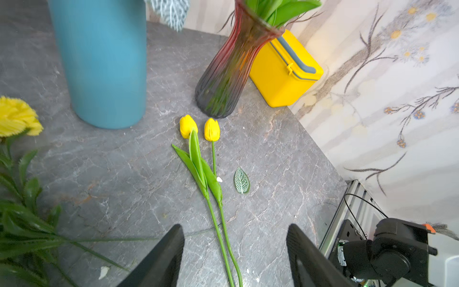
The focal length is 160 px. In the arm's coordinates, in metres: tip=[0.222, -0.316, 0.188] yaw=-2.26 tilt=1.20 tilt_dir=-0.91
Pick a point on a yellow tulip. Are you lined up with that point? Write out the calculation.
Yellow tulip: at (188, 126)
Going straight down, the gripper lands at: (169, 259)
Offset right in the picture ≈ -0.018 m (measured parallel to the ground, though from here the point appears right of the landing spot)
Offset up in the picture ≈ 0.193 m
Picture right, in the arm's axes = (cos(yaw), sin(yaw)) = (cos(-2.26), sin(-2.26)) = (-0.636, -0.772)
Picture up, in the arm's axes = (-sin(yaw), cos(yaw)) = (0.772, -0.636)
Move = offset right × picture right + offset up × picture up = -0.018 × (-0.636, -0.772) + 0.193 × (0.772, -0.636) = (0.160, -0.109) m
Target = tip + move = (0.222, -0.316) + (0.160, -0.109) = (0.382, -0.425) m
Distance to move = √(0.160² + (-0.109)²) = 0.194 m
Lined up (within 0.02 m)? 0.194 ≥ 0.02, so no
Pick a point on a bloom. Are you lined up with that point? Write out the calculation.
Bloom: at (211, 128)
Going straight down, the gripper lands at: (169, 259)
Offset right in the picture ≈ 0.025 m
Offset up in the picture ≈ 0.205 m
Picture right, in the arm's axes = (cos(yaw), sin(yaw)) = (cos(-2.26), sin(-2.26)) = (-0.636, -0.772)
Picture up, in the arm's axes = (-sin(yaw), cos(yaw)) = (0.772, -0.636)
Move = offset right × picture right + offset up × picture up = 0.025 × (-0.636, -0.772) + 0.205 × (0.772, -0.636) = (0.142, -0.150) m
Target = tip + move = (0.222, -0.316) + (0.142, -0.150) = (0.364, -0.466) m
Distance to move = √(0.142² + (-0.150)²) = 0.207 m
Lined up (within 0.02 m)? 0.207 ≥ 0.02, so no
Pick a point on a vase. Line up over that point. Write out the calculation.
Vase: at (223, 79)
Going straight down, the gripper lands at: (169, 259)
Offset right in the picture ≈ 0.018 m
Offset up in the picture ≈ 0.269 m
Picture right, in the arm's axes = (cos(yaw), sin(yaw)) = (cos(-2.26), sin(-2.26)) = (-0.636, -0.772)
Picture up, in the arm's axes = (-sin(yaw), cos(yaw)) = (0.772, -0.636)
Move = offset right × picture right + offset up × picture up = 0.018 × (-0.636, -0.772) + 0.269 × (0.772, -0.636) = (0.196, -0.185) m
Target = tip + move = (0.222, -0.316) + (0.196, -0.185) = (0.418, -0.501) m
Distance to move = √(0.196² + (-0.185)²) = 0.270 m
Lined up before moving (within 0.02 m)? 0.270 ≥ 0.02, so no
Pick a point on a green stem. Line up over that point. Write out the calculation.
Green stem: at (217, 230)
Going straight down, the gripper lands at: (169, 259)
Offset right in the picture ≈ 0.064 m
Offset up in the picture ≈ 0.037 m
Picture right, in the arm's axes = (cos(yaw), sin(yaw)) = (cos(-2.26), sin(-2.26)) = (-0.636, -0.772)
Picture up, in the arm's axes = (-sin(yaw), cos(yaw)) = (0.772, -0.636)
Move = offset right × picture right + offset up × picture up = 0.064 × (-0.636, -0.772) + 0.037 × (0.772, -0.636) = (-0.012, -0.073) m
Target = tip + move = (0.222, -0.316) + (-0.012, -0.073) = (0.210, -0.389) m
Distance to move = √((-0.012)² + (-0.073)²) = 0.074 m
Lined up before moving (within 0.02 m)? 0.074 ≥ 0.02, so no
